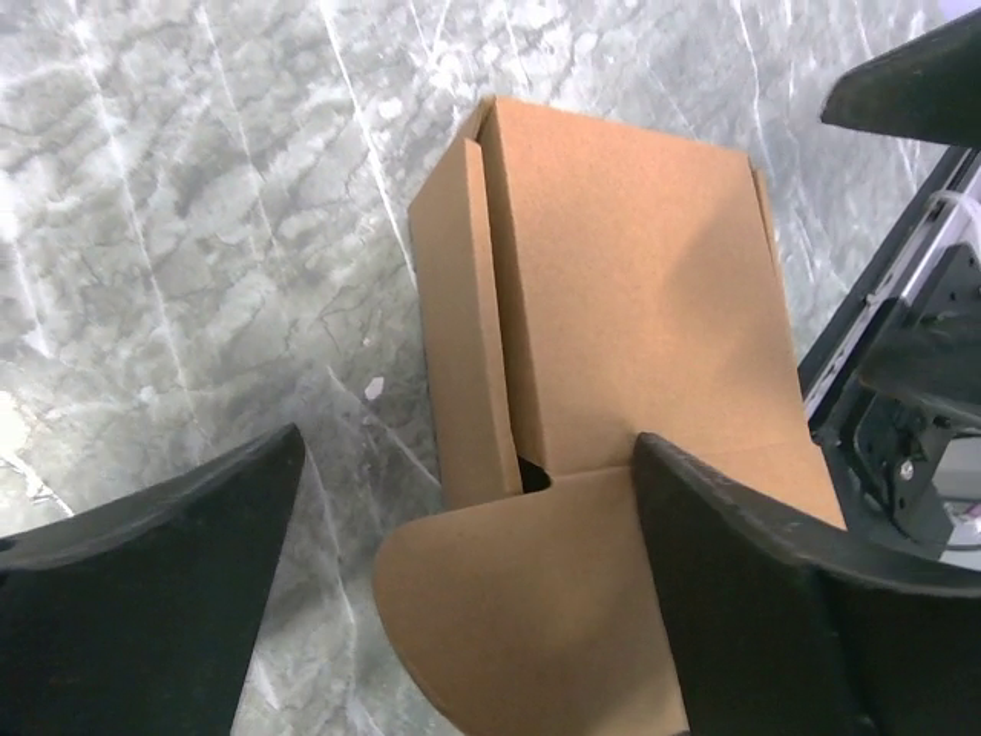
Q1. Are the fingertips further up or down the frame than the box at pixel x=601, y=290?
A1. Down

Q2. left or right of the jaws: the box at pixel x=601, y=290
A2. Right

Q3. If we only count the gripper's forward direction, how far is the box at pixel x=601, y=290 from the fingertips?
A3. 3.7 cm

